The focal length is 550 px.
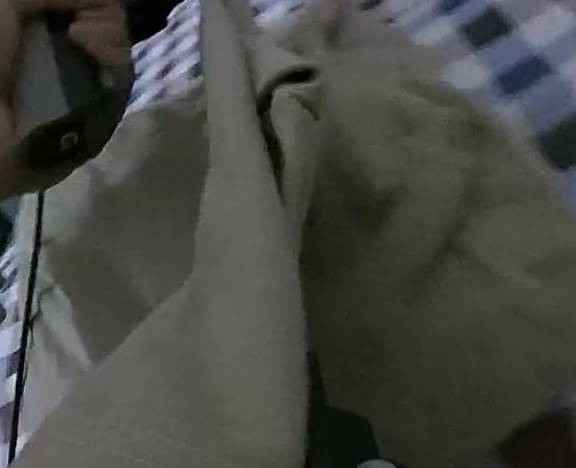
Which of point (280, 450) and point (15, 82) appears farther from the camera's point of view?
point (15, 82)

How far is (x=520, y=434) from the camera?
0.147 meters

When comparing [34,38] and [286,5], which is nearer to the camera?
[34,38]

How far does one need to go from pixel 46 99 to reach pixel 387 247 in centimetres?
13.6

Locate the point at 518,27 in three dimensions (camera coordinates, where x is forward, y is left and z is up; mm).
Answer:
(230, -110, 97)

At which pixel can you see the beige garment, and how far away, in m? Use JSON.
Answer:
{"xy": [419, 216], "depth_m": 0.188}

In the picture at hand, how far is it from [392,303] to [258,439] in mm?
102

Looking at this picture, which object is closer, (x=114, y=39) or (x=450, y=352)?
(x=450, y=352)

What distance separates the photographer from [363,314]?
179mm

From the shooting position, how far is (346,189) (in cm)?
20.2

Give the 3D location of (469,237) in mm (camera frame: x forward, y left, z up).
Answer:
(182, -63, -1)

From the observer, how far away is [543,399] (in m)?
0.147

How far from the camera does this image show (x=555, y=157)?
18.1 cm

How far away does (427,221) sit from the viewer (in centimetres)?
18.6

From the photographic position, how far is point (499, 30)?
9.36 inches

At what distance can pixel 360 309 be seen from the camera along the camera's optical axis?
180 millimetres

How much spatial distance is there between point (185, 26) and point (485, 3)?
379 millimetres

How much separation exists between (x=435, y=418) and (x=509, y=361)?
2.9 centimetres
